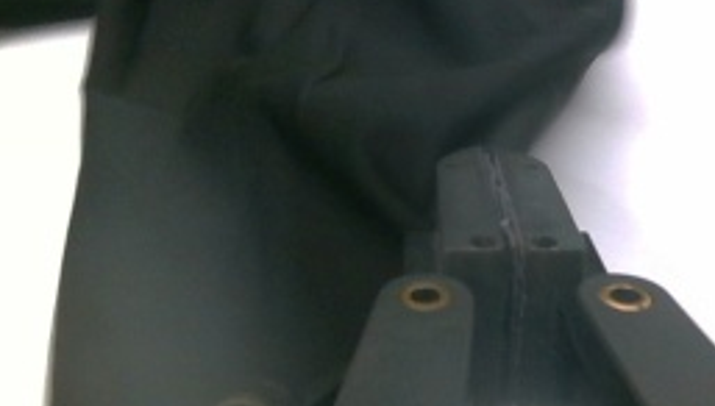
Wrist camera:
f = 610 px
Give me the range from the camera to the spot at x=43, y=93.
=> Around 19.4 centimeters.
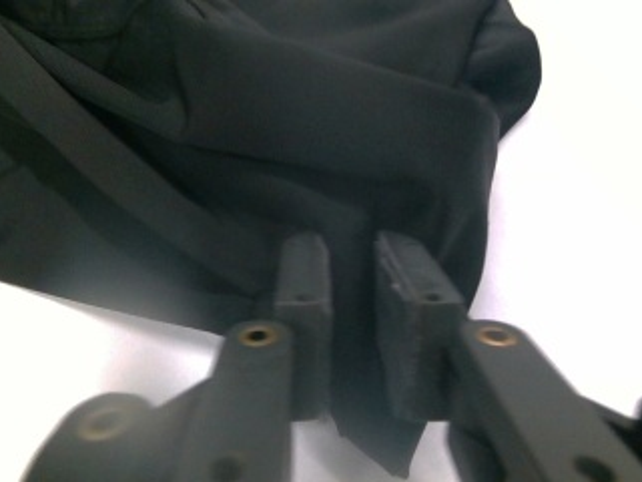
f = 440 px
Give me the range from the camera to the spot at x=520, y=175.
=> Around 15.9 centimeters.
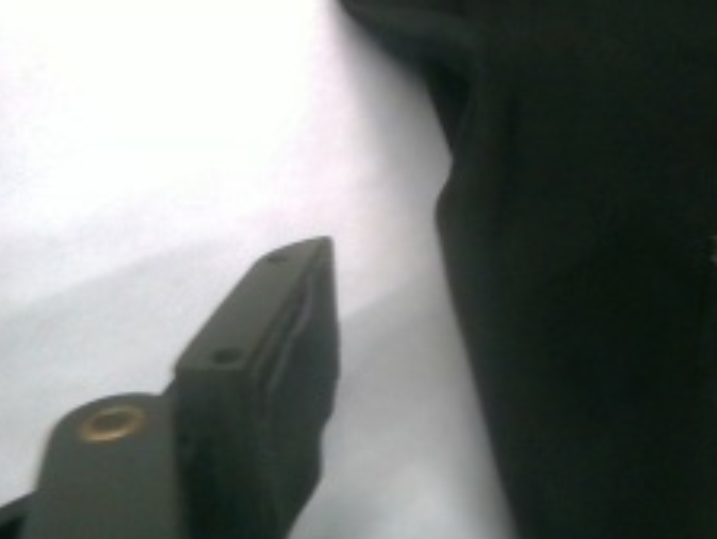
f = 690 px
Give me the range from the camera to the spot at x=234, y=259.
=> Around 12.8 centimeters.
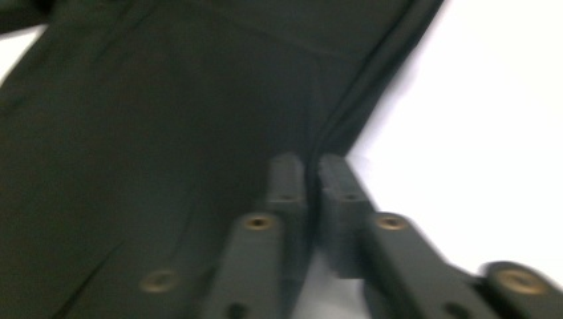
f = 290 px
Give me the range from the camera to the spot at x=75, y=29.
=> Around 20.6 centimeters.
